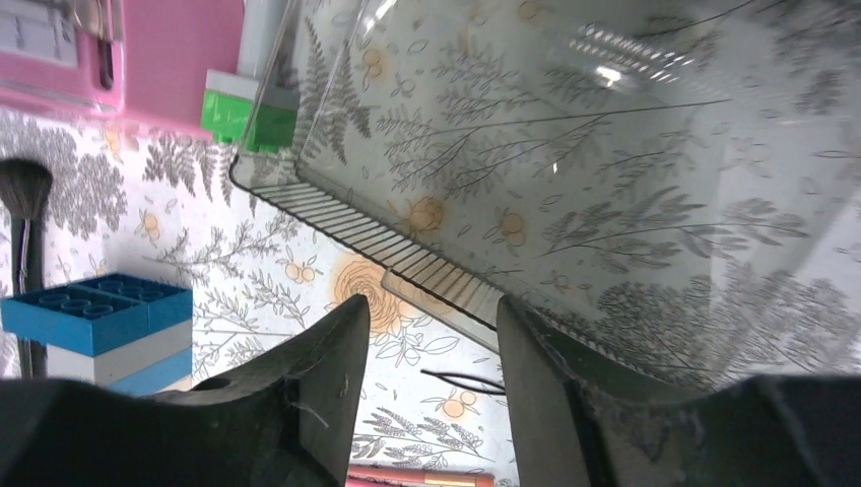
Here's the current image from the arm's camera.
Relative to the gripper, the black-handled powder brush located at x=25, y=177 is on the left.
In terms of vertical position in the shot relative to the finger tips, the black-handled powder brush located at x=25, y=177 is further up.
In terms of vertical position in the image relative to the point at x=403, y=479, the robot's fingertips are further up.
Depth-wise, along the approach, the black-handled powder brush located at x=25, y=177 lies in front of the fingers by 13.5 centimeters.
